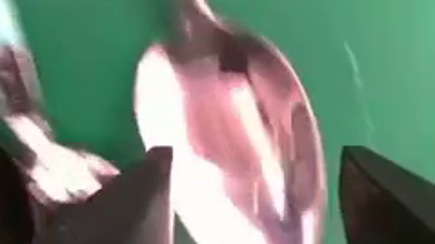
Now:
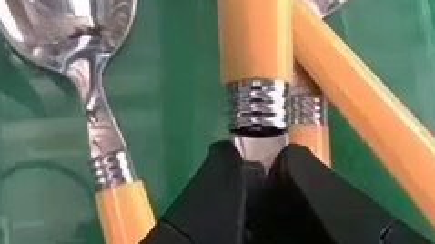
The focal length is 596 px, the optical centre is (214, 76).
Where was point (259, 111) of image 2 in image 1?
moved
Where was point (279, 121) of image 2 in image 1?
moved
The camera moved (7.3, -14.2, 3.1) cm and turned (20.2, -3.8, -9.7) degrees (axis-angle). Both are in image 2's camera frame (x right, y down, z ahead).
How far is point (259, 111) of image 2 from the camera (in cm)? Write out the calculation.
In image 1: it moved, so can't triangulate
Depth ≈ 10.3 cm
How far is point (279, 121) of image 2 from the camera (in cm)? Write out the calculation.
In image 1: it moved, so can't triangulate
Depth ≈ 10.3 cm
